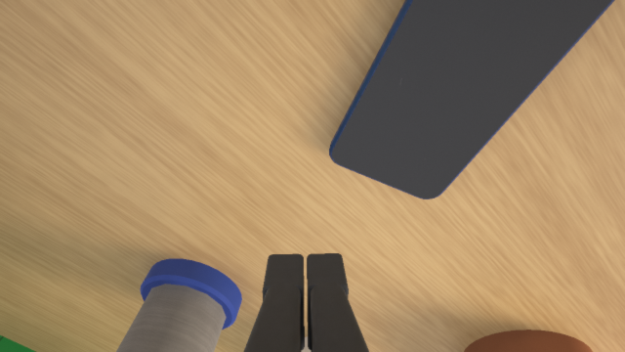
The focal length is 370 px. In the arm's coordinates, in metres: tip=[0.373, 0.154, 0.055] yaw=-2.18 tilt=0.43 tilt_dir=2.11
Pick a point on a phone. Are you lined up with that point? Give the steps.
Phone: pixel (452, 85)
Going straight down, the gripper lands at: (345, 85)
Error right in the image ≈ 0.052 m
Error up in the image ≈ 0.008 m
Image right, in the arm's axes = (cos(yaw), sin(yaw)) = (cos(-2.18), sin(-2.18)) = (-0.572, -0.820)
Image up, in the arm's axes = (-sin(yaw), cos(yaw)) = (0.820, -0.572)
Move = error right × image right + error up × image up = 0.052 × (-0.572, -0.820) + 0.008 × (0.820, -0.572) = (-0.023, -0.047) m
New position = tip + move = (0.373, 0.154) + (-0.023, -0.047) = (0.350, 0.107) m
Distance to move = √((-0.023)² + (-0.047)²) = 0.052 m
Lined up (within 0.02 m)? 0.052 ≥ 0.02, so no
